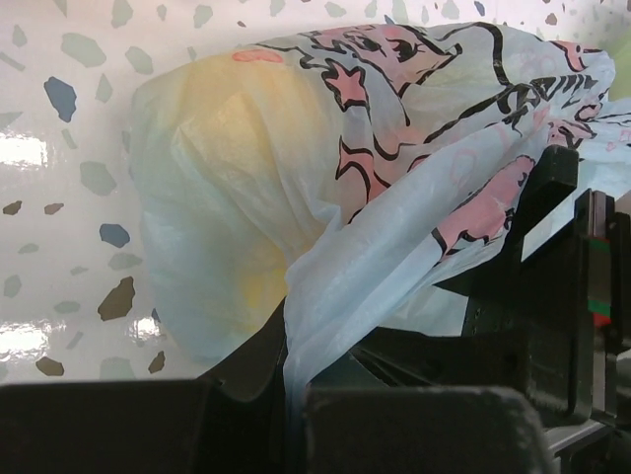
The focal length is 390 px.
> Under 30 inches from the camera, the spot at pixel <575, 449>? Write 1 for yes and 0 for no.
1
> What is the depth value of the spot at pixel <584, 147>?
6.7 inches
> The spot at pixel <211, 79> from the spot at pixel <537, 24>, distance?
14.4 inches
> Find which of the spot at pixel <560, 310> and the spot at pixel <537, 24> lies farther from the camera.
the spot at pixel <537, 24>
